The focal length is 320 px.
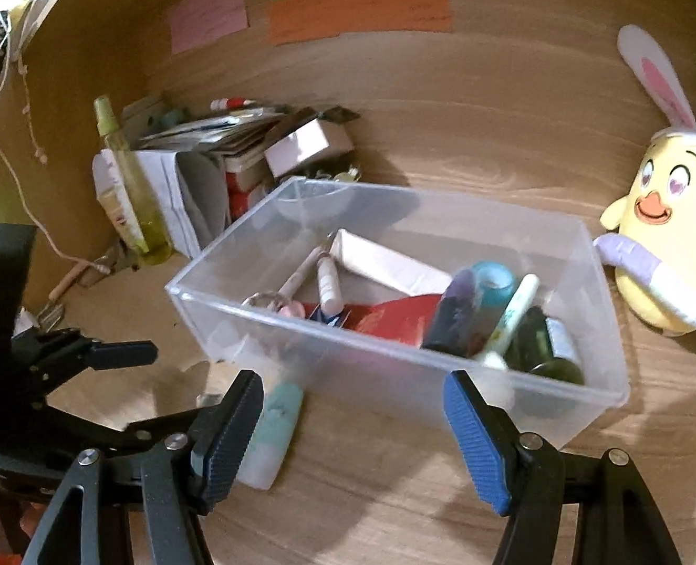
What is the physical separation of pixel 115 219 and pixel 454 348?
41.4 centimetres

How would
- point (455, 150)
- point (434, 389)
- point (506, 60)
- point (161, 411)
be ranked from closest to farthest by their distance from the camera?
point (434, 389) → point (161, 411) → point (506, 60) → point (455, 150)

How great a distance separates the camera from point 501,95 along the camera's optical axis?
25.7 cm

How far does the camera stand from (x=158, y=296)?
304 mm

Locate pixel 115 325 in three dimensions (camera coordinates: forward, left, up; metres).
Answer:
(0.277, 0.245, -0.043)

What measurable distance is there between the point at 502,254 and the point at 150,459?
0.268 metres

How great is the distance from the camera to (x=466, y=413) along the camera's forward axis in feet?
0.290

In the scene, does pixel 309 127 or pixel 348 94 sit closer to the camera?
pixel 309 127

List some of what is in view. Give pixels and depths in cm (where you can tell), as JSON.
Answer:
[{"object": "teal tube", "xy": [272, 435], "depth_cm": 17.0}, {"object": "clear plastic bin", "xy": [262, 309]}]

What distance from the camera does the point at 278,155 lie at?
12.51 inches

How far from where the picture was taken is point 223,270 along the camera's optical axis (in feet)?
0.725

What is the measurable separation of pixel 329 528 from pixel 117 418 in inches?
7.24

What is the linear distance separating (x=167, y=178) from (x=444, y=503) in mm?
352

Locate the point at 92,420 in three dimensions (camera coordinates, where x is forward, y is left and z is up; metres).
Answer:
(0.189, 0.214, -0.112)

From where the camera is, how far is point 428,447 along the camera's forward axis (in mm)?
167

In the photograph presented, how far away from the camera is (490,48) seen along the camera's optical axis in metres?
0.231

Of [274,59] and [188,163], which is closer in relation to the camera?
[188,163]

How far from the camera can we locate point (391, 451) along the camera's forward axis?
167 millimetres
